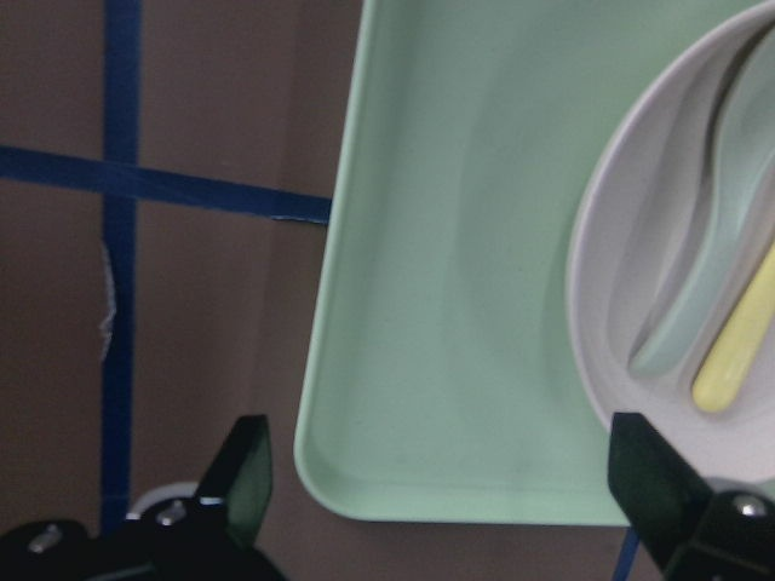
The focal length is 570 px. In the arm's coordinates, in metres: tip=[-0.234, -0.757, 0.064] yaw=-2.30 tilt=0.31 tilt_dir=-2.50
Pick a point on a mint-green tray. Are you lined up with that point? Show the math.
Mint-green tray: pixel (445, 410)
Going straight down, the gripper lands at: (384, 351)
Gap right in the picture ≈ 0.025 m
Gap up in the picture ≈ -0.029 m
Picture right, in the arm's axes = (cos(yaw), sin(yaw)) = (cos(-2.30), sin(-2.30)) = (-0.666, -0.746)
Picture up, in the arm's axes = (-sin(yaw), cos(yaw)) = (0.746, -0.666)
Move = gap right · picture right + gap up · picture up = 0.025 · (-0.666, -0.746) + (-0.029) · (0.746, -0.666) = (-0.038, 0.001) m
Goal = tip + move = (-0.234, -0.757) + (-0.038, 0.001) = (-0.272, -0.756) m
Distance to move = √((-0.038)² + 0.001²) = 0.038 m
Lined up (within 0.02 m)? 0.038 ≥ 0.02, so no
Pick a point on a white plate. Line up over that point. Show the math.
White plate: pixel (638, 229)
Going straight down, the gripper lands at: (384, 351)
Gap right in the picture ≈ 0.102 m
Gap up in the picture ≈ 0.042 m
Picture right, in the arm's axes = (cos(yaw), sin(yaw)) = (cos(-2.30), sin(-2.30)) = (-0.666, -0.746)
Picture up, in the arm's axes = (-sin(yaw), cos(yaw)) = (0.746, -0.666)
Move = gap right · picture right + gap up · picture up = 0.102 · (-0.666, -0.746) + 0.042 · (0.746, -0.666) = (-0.037, -0.104) m
Goal = tip + move = (-0.234, -0.757) + (-0.037, -0.104) = (-0.271, -0.861) m
Distance to move = √((-0.037)² + (-0.104)²) = 0.110 m
Lined up already (within 0.02 m)? 0.110 ≥ 0.02, so no
